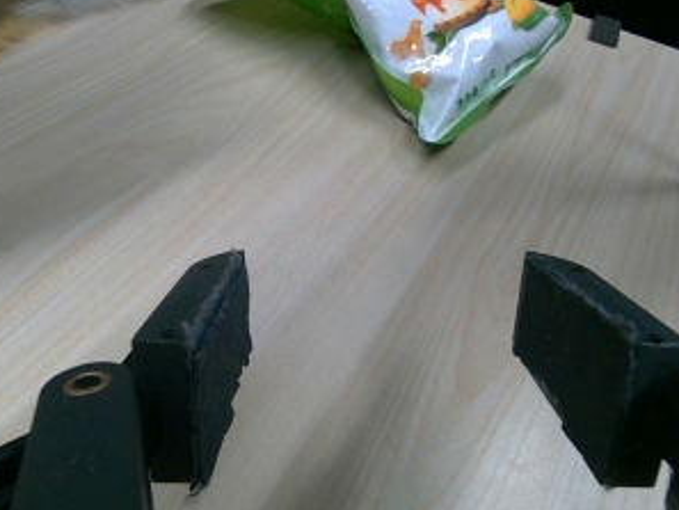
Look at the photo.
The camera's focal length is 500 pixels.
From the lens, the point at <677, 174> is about 26.9 centimeters away.
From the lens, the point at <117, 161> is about 22.5 centimeters away.
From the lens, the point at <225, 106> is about 26.0 centimeters away.
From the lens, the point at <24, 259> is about 18.7 centimeters away.
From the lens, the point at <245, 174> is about 22.9 centimeters away.
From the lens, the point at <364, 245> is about 21.1 centimeters away.
